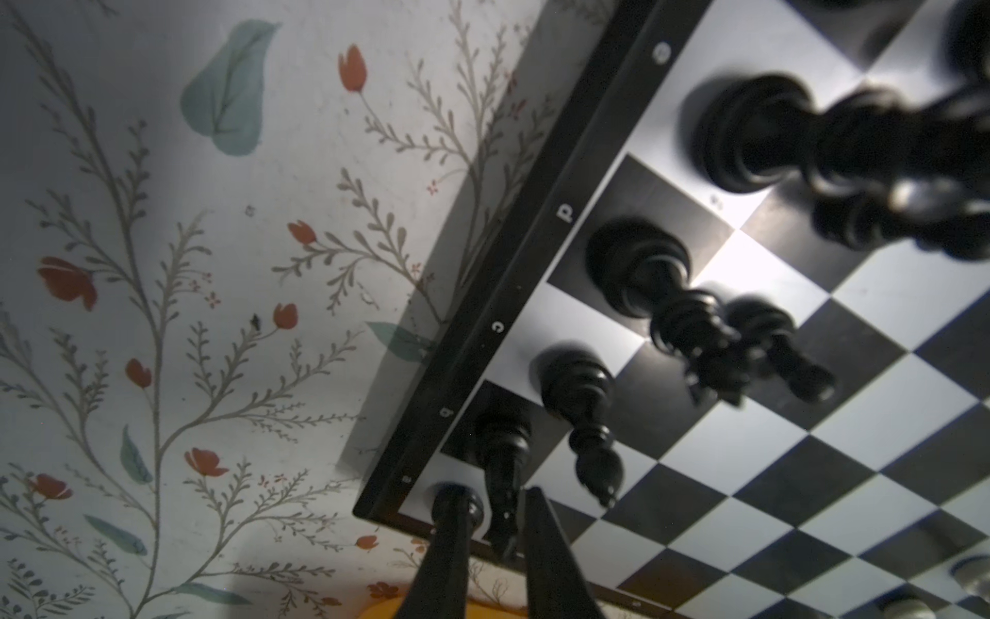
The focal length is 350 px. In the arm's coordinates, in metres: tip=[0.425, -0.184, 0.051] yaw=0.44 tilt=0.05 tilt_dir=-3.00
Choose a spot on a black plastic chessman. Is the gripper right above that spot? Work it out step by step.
Black plastic chessman: at (575, 379)
Where the gripper would land: (492, 511)
Offset right in the image ≈ 0.020 m
Offset up in the image ≈ 0.034 m
Image right, in the arm's axes = (cos(yaw), sin(yaw)) = (cos(0.44), sin(0.44)) = (0.905, 0.426)
Image up, in the arm's axes = (-sin(yaw), cos(yaw)) = (-0.426, 0.905)
Move = offset right × image right + offset up × image up = 0.020 × (0.905, 0.426) + 0.034 × (-0.426, 0.905) = (0.004, 0.039) m
New position = tip + move = (0.425, -0.184) + (0.004, 0.039) = (0.429, -0.145) m
Distance to move = √(0.004² + 0.039²) = 0.039 m
Lined up (within 0.02 m)? 0.039 ≥ 0.02, so no
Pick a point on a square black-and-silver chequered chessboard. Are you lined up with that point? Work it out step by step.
Square black-and-silver chequered chessboard: at (789, 508)
Where the gripper would land: (492, 511)
Offset right in the image ≈ 0.103 m
Offset up in the image ≈ -0.024 m
Image right, in the arm's axes = (cos(yaw), sin(yaw)) = (cos(0.44), sin(0.44)) = (0.905, 0.426)
Image up, in the arm's axes = (-sin(yaw), cos(yaw)) = (-0.426, 0.905)
Move = offset right × image right + offset up × image up = 0.103 × (0.905, 0.426) + (-0.024) × (-0.426, 0.905) = (0.103, 0.022) m
New position = tip + move = (0.425, -0.184) + (0.103, 0.022) = (0.528, -0.162) m
Distance to move = √(0.103² + 0.022²) = 0.105 m
Lined up (within 0.02 m)? 0.105 ≥ 0.02, so no
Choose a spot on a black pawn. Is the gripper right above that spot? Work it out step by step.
Black pawn: at (764, 325)
Where the gripper would land: (492, 511)
Offset right in the image ≈ 0.065 m
Offset up in the image ≈ 0.047 m
Image right, in the arm's axes = (cos(yaw), sin(yaw)) = (cos(0.44), sin(0.44)) = (0.905, 0.426)
Image up, in the arm's axes = (-sin(yaw), cos(yaw)) = (-0.426, 0.905)
Move = offset right × image right + offset up × image up = 0.065 × (0.905, 0.426) + 0.047 × (-0.426, 0.905) = (0.039, 0.070) m
New position = tip + move = (0.425, -0.184) + (0.039, 0.070) = (0.464, -0.114) m
Distance to move = √(0.039² + 0.070²) = 0.080 m
Lined up (within 0.02 m)? 0.080 ≥ 0.02, so no
